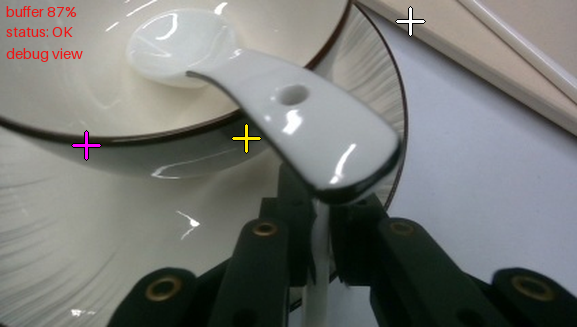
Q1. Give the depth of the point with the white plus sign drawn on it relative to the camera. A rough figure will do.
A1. Around 7 in.

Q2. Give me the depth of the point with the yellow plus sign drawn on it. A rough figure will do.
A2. Around 3 in.

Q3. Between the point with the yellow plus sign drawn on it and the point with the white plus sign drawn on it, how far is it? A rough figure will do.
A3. Around 6 in.

